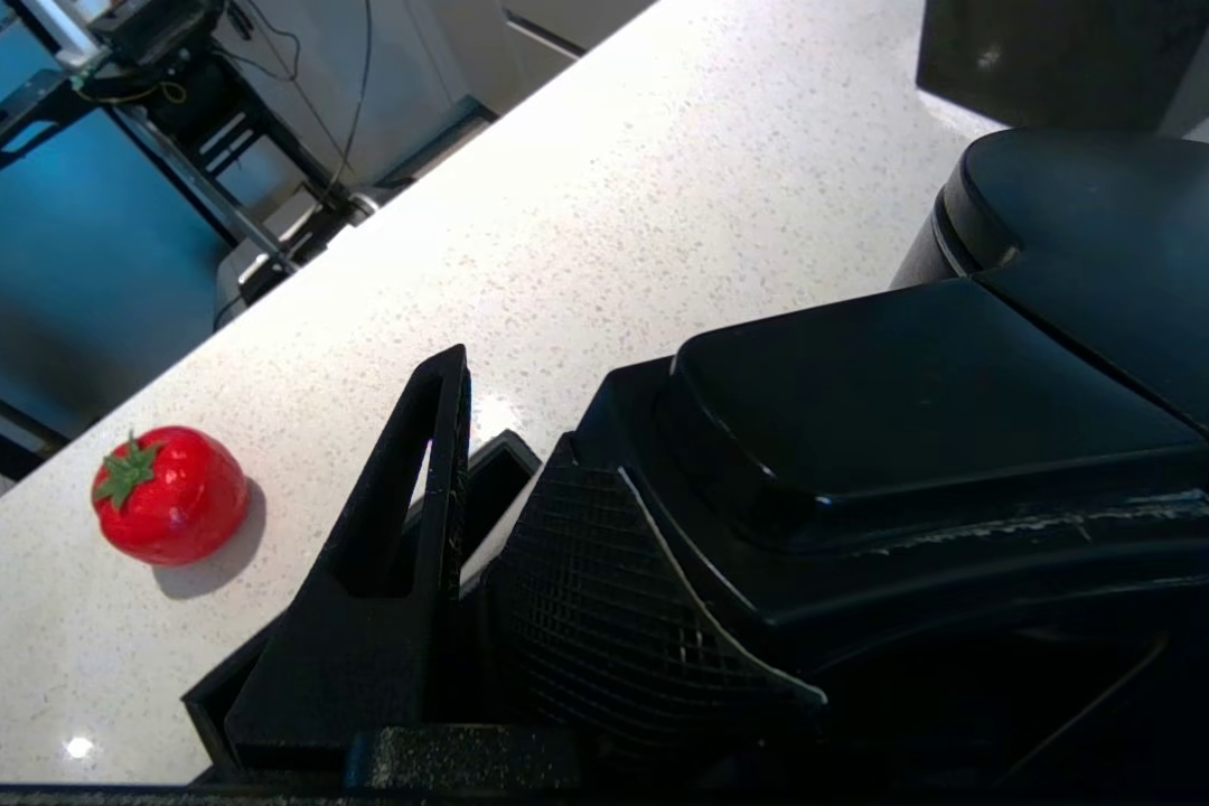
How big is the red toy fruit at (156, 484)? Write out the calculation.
Physical span ≈ 8.1 cm
Endpoints: (117, 445), (220, 548)
Apparent span = sqrt((220 - 117)^2 + (548 - 445)^2) = 146 px
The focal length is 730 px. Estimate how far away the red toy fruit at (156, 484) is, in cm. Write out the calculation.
Distance = focal length * physical span / apparent span = 730 * 8.1 / 146 = 40.5 cm
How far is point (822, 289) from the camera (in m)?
0.395
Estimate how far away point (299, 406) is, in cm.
46.7
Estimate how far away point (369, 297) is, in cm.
49.8
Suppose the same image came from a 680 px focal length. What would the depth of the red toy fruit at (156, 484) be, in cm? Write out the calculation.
Distance = focal length * physical span / apparent span = 680 * 8.1 / 146 = 37.7 cm
